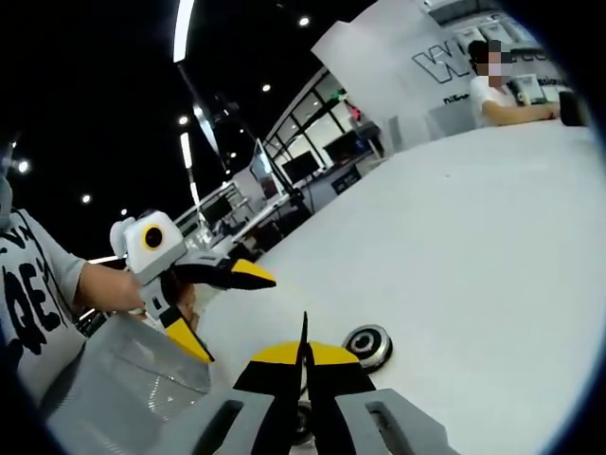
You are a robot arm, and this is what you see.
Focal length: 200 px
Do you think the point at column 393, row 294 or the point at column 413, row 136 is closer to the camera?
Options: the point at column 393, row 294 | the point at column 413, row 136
the point at column 393, row 294
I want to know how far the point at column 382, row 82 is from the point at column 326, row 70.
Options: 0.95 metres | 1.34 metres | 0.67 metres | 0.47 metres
1.34 metres
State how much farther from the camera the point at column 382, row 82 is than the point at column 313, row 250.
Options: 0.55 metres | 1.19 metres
1.19 metres
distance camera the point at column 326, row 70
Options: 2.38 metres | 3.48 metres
2.38 metres
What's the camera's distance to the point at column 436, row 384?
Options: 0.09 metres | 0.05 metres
0.09 metres
